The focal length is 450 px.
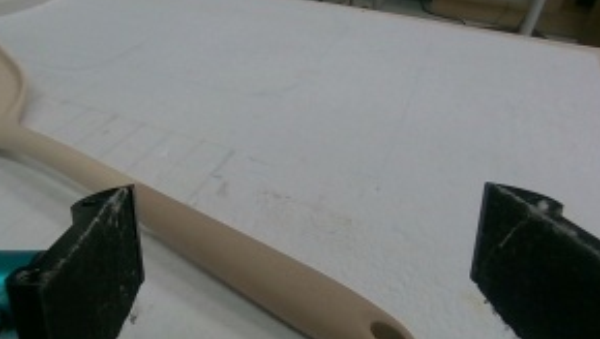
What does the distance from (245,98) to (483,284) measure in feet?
0.688

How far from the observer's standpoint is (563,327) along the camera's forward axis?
0.256 ft

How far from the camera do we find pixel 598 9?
2001 millimetres

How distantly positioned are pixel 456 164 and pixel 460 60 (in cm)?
14.1

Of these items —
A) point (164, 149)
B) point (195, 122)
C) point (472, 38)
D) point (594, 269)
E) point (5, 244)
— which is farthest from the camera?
point (472, 38)

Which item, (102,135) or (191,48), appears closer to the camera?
(102,135)

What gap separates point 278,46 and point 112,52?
124 millimetres

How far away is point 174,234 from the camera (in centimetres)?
16.7

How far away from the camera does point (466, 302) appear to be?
168mm

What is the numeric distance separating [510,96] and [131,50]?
267 mm

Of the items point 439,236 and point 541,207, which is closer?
point 541,207

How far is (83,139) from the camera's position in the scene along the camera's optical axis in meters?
0.234

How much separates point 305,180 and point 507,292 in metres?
0.135

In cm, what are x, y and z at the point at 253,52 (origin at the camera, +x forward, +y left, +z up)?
(34.1, 3.6, 8.7)

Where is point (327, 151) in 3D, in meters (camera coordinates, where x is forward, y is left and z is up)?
(0.241, -0.014, 0.009)

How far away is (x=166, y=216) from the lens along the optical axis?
170 millimetres

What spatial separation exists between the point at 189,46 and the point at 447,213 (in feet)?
0.763

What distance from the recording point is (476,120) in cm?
28.0

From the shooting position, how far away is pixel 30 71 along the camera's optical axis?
295mm

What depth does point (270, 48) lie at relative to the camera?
1.147ft

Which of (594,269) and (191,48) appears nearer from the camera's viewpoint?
(594,269)

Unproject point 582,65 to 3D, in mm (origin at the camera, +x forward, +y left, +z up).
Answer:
(360, -210, 78)

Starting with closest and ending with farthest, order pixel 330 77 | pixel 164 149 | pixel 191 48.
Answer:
pixel 164 149 < pixel 330 77 < pixel 191 48
